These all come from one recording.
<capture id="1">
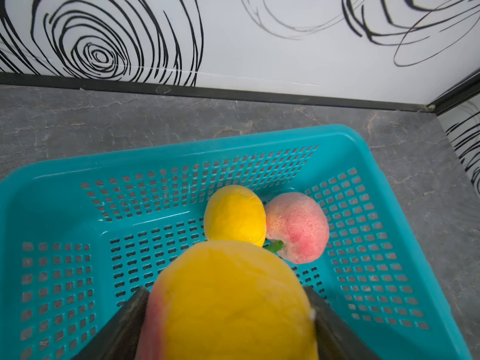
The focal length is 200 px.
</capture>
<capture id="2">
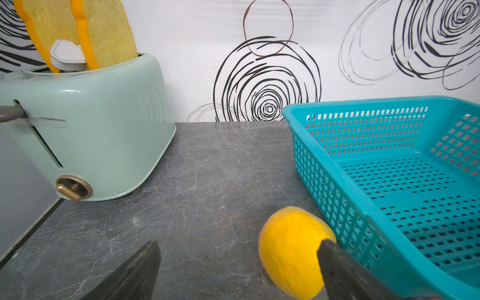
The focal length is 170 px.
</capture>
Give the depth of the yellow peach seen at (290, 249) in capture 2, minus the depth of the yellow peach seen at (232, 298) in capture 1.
74 millimetres
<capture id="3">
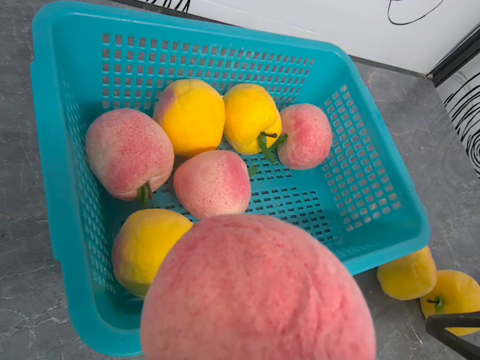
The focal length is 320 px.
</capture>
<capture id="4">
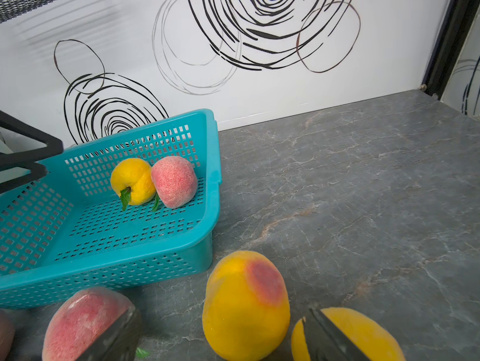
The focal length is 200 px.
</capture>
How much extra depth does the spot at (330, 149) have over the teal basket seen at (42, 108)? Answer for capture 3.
202 millimetres
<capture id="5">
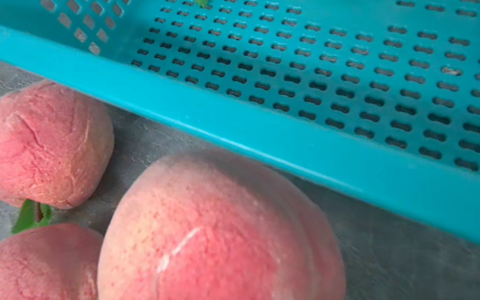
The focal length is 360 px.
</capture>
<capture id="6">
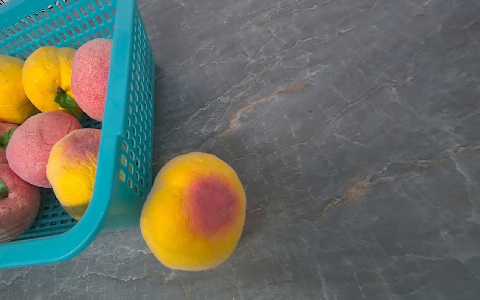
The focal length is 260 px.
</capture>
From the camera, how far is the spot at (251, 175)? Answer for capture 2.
306 millimetres
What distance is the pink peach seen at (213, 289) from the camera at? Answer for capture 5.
87 millimetres
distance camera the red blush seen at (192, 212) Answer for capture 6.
147 millimetres
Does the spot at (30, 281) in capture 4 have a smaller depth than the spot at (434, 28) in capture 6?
Yes
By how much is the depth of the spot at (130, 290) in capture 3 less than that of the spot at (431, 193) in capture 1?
180 millimetres
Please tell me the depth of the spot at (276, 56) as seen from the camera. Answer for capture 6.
266 millimetres
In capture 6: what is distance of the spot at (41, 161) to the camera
209 millimetres
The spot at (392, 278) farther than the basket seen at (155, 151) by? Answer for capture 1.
67 millimetres
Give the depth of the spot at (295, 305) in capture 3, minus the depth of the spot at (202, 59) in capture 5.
-153 millimetres
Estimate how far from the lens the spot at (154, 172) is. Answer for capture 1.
177 millimetres
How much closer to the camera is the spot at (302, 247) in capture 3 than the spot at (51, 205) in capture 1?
60 millimetres
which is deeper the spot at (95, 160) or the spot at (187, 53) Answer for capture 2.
The spot at (187, 53)
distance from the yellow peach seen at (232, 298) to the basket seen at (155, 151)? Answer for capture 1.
137 millimetres
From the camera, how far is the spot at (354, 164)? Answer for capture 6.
210 millimetres
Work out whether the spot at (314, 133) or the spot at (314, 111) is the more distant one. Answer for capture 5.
The spot at (314, 111)
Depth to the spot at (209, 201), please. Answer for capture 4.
179 millimetres
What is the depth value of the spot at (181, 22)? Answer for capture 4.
418 millimetres
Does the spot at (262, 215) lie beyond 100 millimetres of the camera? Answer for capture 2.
Yes
